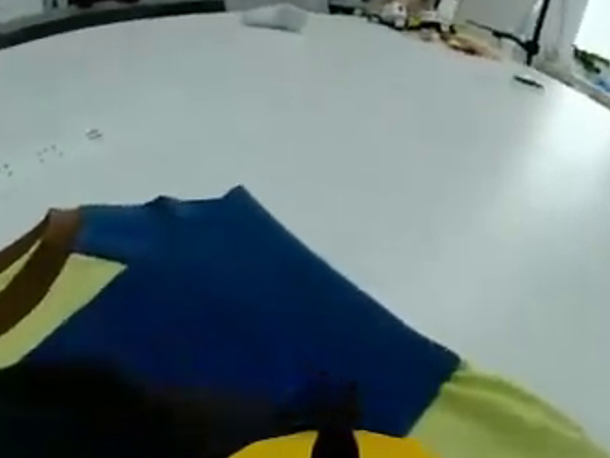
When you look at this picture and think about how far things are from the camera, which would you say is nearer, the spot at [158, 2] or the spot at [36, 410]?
The spot at [36, 410]
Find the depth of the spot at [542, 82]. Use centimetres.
Roughly 104.6cm
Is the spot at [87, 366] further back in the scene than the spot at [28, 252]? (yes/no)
No
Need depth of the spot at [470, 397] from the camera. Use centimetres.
Roughly 13.7cm
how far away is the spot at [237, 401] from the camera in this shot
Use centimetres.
Roughly 12.5cm
